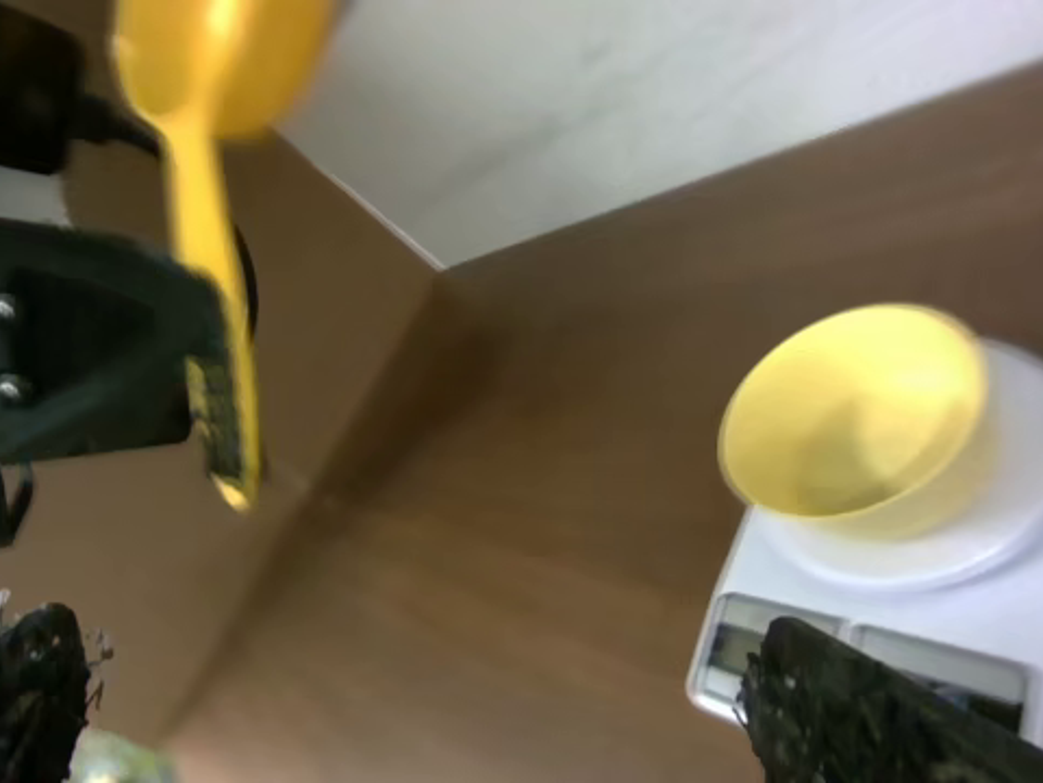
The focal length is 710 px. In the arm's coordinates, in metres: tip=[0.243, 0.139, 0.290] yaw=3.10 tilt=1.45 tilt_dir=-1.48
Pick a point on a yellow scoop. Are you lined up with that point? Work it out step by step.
Yellow scoop: at (211, 55)
Where the gripper would land if lowered vertically: below the picture
Offset right in the picture ≈ 0.003 m
Offset up in the picture ≈ 0.126 m
Picture right, in the arm's axes = (cos(yaw), sin(yaw)) = (cos(3.10), sin(3.10)) = (-0.999, 0.042)
Picture up, in the arm's axes = (-sin(yaw), cos(yaw)) = (-0.042, -0.999)
Move = offset right × picture right + offset up × picture up = 0.003 × (-0.999, 0.042) + 0.126 × (-0.042, -0.999) = (-0.008, -0.126) m
Goal = tip + move = (0.243, 0.139) + (-0.008, -0.126) = (0.235, 0.013) m
Length of the move = √((-0.008)² + (-0.126)²) = 0.126 m
Lined up (within 0.02 m)? 0.126 ≥ 0.02, so no
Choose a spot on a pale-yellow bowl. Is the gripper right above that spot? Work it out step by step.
Pale-yellow bowl: at (855, 431)
Where the gripper would land if lowered vertically: below the picture
Offset right in the picture ≈ 0.044 m
Offset up in the picture ≈ 0.229 m
Picture right, in the arm's axes = (cos(yaw), sin(yaw)) = (cos(3.10), sin(3.10)) = (-0.999, 0.042)
Picture up, in the arm's axes = (-sin(yaw), cos(yaw)) = (-0.042, -0.999)
Move = offset right × picture right + offset up × picture up = 0.044 × (-0.999, 0.042) + 0.229 × (-0.042, -0.999) = (-0.054, -0.227) m
Goal = tip + move = (0.243, 0.139) + (-0.054, -0.227) = (0.189, -0.088) m
Length of the move = √((-0.054)² + (-0.227)²) = 0.233 m
Lined up (within 0.02 m)? 0.233 ≥ 0.02, so no
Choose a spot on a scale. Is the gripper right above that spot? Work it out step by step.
Scale: at (961, 601)
Where the gripper would land if lowered vertically: below the picture
Offset right in the picture ≈ 0.034 m
Offset up in the picture ≈ 0.138 m
Picture right, in the arm's axes = (cos(yaw), sin(yaw)) = (cos(3.10), sin(3.10)) = (-0.999, 0.042)
Picture up, in the arm's axes = (-sin(yaw), cos(yaw)) = (-0.042, -0.999)
Move = offset right × picture right + offset up × picture up = 0.034 × (-0.999, 0.042) + 0.138 × (-0.042, -0.999) = (-0.040, -0.136) m
Goal = tip + move = (0.243, 0.139) + (-0.040, -0.136) = (0.203, 0.003) m
Length of the move = √((-0.040)² + (-0.136)²) = 0.142 m
Lined up (within 0.02 m)? 0.142 ≥ 0.02, so no
